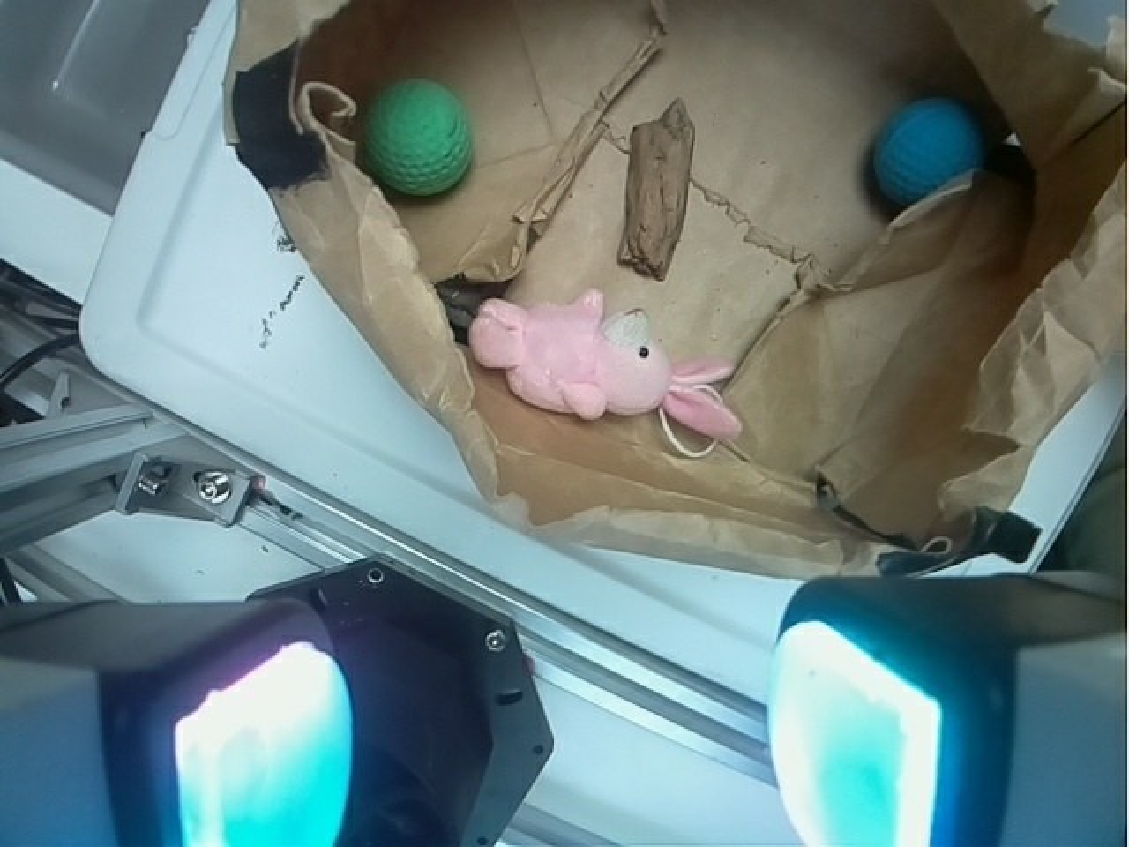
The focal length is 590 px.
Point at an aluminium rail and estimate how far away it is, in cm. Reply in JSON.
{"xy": [85, 502], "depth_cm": 20.6}
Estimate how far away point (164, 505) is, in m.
0.234
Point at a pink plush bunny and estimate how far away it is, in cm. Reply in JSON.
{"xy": [593, 360], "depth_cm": 21.4}
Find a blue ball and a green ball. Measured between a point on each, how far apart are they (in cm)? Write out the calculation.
Blue ball: pixel (927, 150), depth ≈ 19.6 cm
Green ball: pixel (418, 136), depth ≈ 19.7 cm
Difference across the image ≈ 18.0 cm
Depth difference = 19.7 - 19.6 = 0.1 cm
Total distance = √(difference across the image² + depth difference²) = √(18.0² + 0.1²) = 18.0 cm
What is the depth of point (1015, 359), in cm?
15.0
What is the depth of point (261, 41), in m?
0.122
